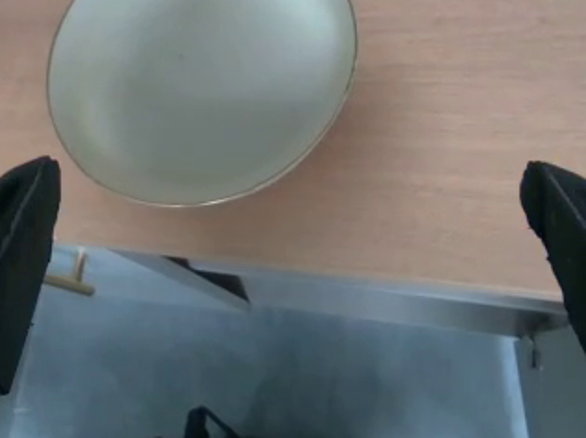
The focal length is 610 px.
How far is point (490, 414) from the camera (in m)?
0.898
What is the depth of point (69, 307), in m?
1.102
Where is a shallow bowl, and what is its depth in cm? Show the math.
Location: (200, 61)
Edge pixels: (48, 62), (355, 62)
Size in the image = 355 - 48 = 307 px
Physical size ~ 14.3 cm
Distance = focal length * physical size / size in the image = 610 * 14.3 / 307 = 28.4 cm
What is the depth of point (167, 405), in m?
1.016
